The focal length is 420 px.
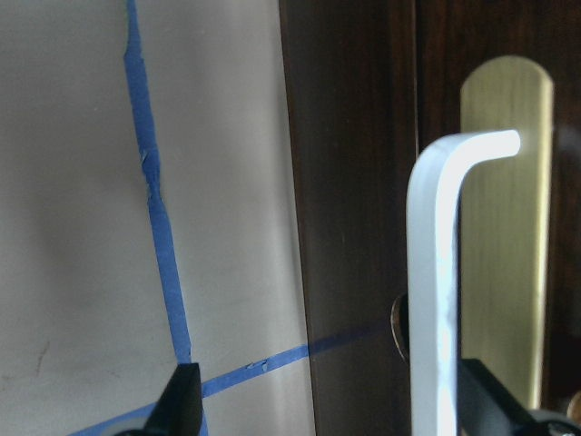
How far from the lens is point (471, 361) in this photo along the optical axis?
5.53 inches

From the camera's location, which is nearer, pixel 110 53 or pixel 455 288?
pixel 455 288

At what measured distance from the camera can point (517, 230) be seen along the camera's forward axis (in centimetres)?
13.6

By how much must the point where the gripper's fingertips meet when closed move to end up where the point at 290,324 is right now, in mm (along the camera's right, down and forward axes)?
(-15, 21, 148)

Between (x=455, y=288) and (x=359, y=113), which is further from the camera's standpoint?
(x=359, y=113)

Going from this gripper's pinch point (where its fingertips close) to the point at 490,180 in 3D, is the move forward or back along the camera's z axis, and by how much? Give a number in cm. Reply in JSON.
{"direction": "back", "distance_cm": 2.1}

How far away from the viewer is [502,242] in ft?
0.460

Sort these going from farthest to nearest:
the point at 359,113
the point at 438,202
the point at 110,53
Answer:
the point at 110,53
the point at 359,113
the point at 438,202

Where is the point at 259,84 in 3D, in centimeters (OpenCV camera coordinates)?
(-2.3, -8.7, 27.5)

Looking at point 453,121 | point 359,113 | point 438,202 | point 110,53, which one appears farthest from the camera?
point 110,53

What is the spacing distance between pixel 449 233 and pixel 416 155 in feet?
0.177

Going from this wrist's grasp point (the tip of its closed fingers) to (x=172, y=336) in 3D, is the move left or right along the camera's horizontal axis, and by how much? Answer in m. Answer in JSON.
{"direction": "left", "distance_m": 0.090}

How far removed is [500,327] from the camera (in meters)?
0.146

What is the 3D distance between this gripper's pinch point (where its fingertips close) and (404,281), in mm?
59

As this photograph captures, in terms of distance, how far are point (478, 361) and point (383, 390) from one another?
0.094 meters

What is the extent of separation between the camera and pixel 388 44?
0.177 meters

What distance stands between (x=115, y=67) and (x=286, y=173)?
0.123 meters

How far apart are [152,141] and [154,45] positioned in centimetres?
5.5

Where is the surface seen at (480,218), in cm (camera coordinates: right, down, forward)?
(6.4, 0.0, 14.3)

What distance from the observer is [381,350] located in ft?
0.714

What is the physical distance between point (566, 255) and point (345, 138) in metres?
0.117

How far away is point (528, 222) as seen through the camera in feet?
0.439

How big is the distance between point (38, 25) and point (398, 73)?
18.3cm

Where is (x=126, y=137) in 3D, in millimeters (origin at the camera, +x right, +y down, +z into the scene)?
(-96, -46, 241)

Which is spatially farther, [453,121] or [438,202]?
[453,121]

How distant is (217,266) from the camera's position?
0.907ft

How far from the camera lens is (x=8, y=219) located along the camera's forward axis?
0.722ft
